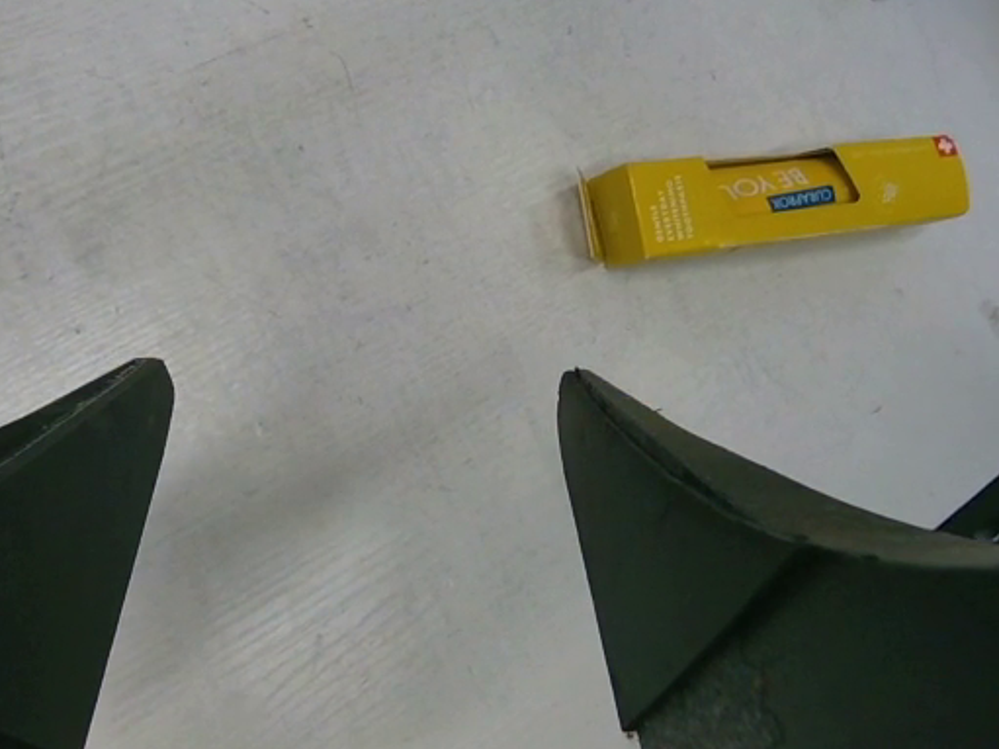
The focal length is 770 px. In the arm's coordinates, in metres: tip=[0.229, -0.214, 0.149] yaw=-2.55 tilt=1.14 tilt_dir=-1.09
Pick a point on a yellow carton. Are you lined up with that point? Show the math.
Yellow carton: at (650, 210)
Where the gripper would land if lowered straight down: (284, 427)
Gap right in the image: about 0.130 m
Gap up in the image: about 0.082 m
Image right, in the arm's axes = (cos(yaw), sin(yaw)) = (cos(-2.55), sin(-2.55)) = (-0.830, -0.558)
Image up, in the arm's axes = (-sin(yaw), cos(yaw)) = (0.558, -0.830)
Move = gap right * image right + gap up * image up = 0.130 * (-0.830, -0.558) + 0.082 * (0.558, -0.830) = (-0.062, -0.141) m
New position = tip + move = (0.229, -0.214) + (-0.062, -0.141) = (0.167, -0.355) m
Distance to move = sqrt((-0.062)^2 + (-0.141)^2) = 0.154 m
Lined up (within 0.02 m)? 0.154 >= 0.02, so no
